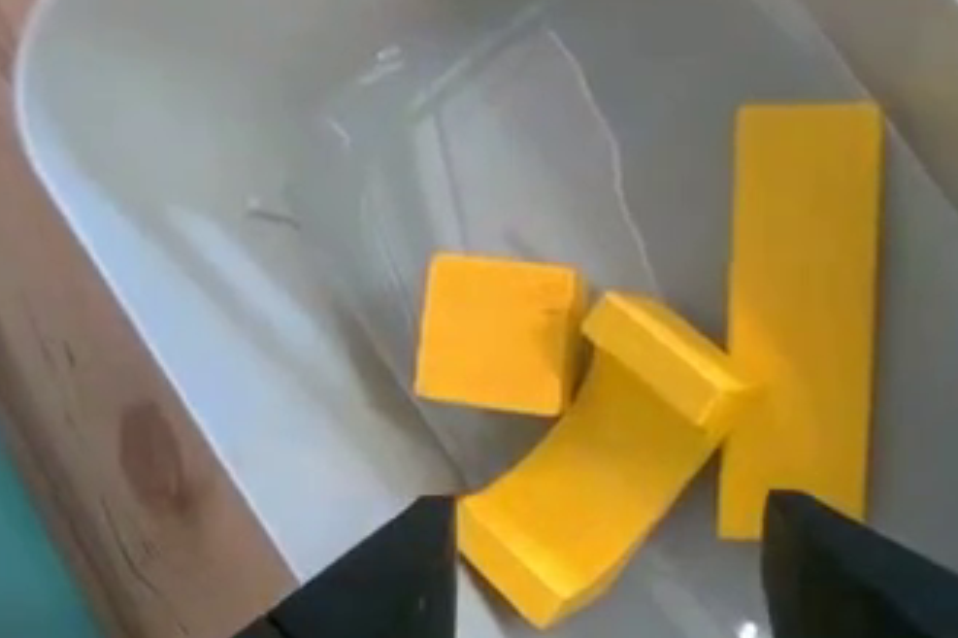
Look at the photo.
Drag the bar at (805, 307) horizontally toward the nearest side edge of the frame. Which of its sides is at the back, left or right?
left

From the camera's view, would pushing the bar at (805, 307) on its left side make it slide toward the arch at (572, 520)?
no

